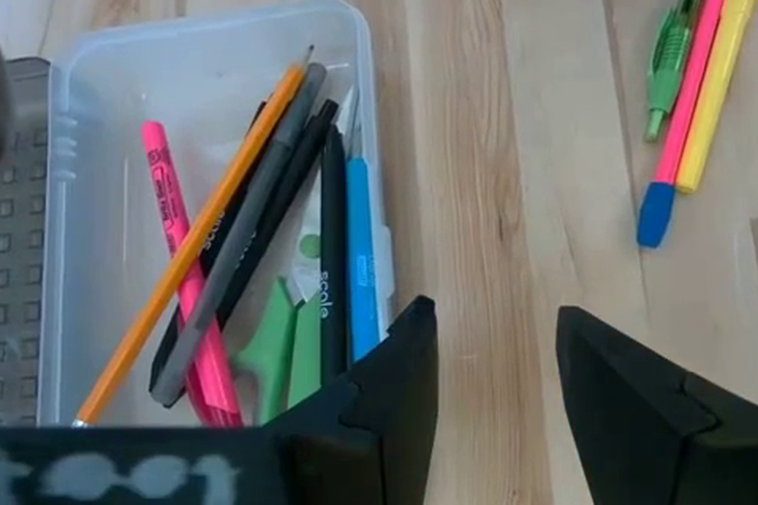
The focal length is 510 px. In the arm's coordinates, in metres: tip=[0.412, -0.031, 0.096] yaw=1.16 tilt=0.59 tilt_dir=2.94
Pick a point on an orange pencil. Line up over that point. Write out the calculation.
Orange pencil: at (127, 352)
Where the gripper would land: (517, 348)
Error right in the image: about -0.144 m
Error up in the image: about -0.003 m
Image right, in the arm's axes = (cos(yaw), sin(yaw)) = (cos(1.16), sin(1.16)) = (0.399, 0.917)
Image up, in the arm's axes = (-sin(yaw), cos(yaw)) = (-0.917, 0.399)
Move = error right * image right + error up * image up = -0.144 * (0.399, 0.917) + (-0.003) * (-0.917, 0.399) = (-0.055, -0.133) m
Goal = tip + move = (0.412, -0.031) + (-0.055, -0.133) = (0.357, -0.164) m
Length of the move = sqrt((-0.055)^2 + (-0.133)^2) = 0.144 m
Already lined up (within 0.02 m)? 0.144 >= 0.02, so no
